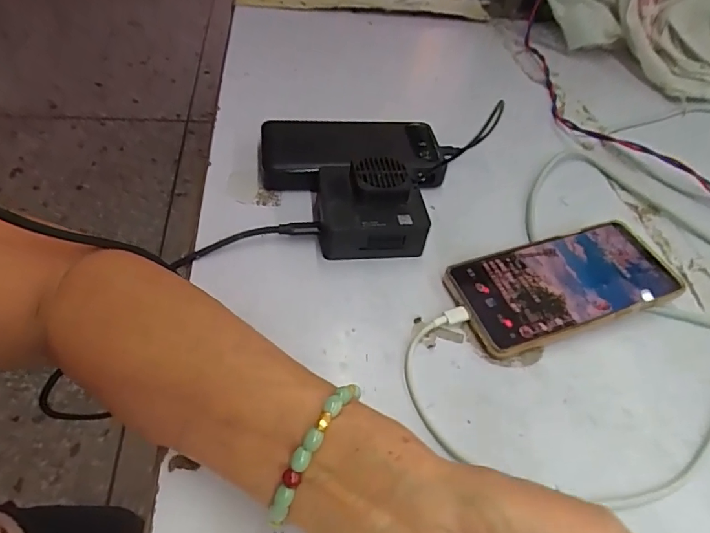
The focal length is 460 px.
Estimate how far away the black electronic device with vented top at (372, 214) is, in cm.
34.4
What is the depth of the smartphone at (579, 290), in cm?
32.9
